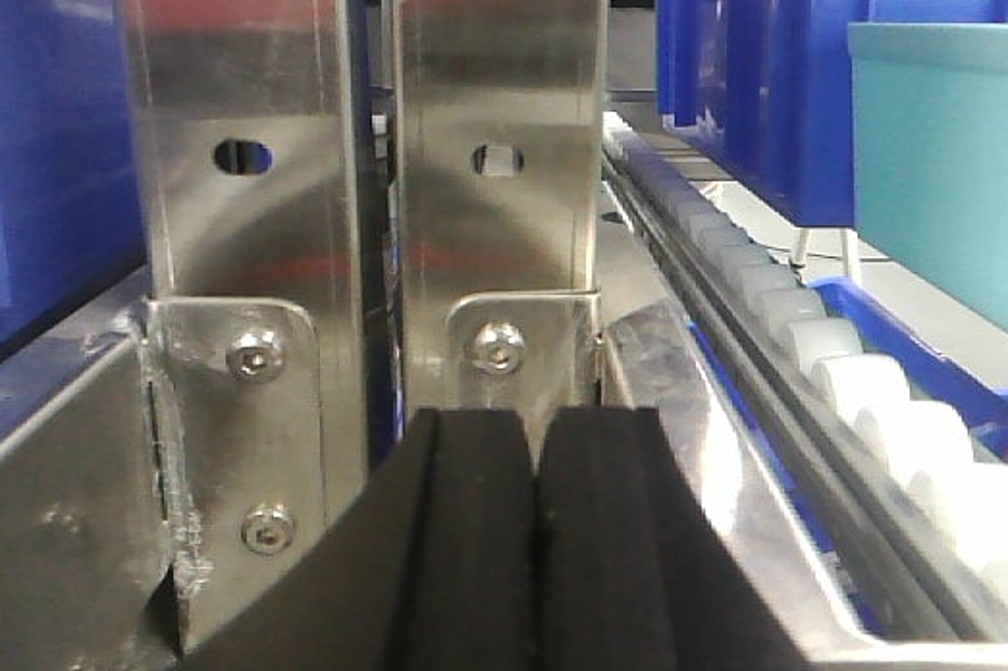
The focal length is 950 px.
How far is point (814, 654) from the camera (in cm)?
14.4
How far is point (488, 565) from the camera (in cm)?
8.4
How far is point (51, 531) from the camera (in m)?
0.214
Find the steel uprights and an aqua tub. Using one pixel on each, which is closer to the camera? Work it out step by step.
Steel uprights: at (504, 68), depth: about 22.3 cm
Aqua tub: at (1003, 164), depth: about 31.5 cm
Comparison: 22.3 < 31.5
Answer: steel uprights
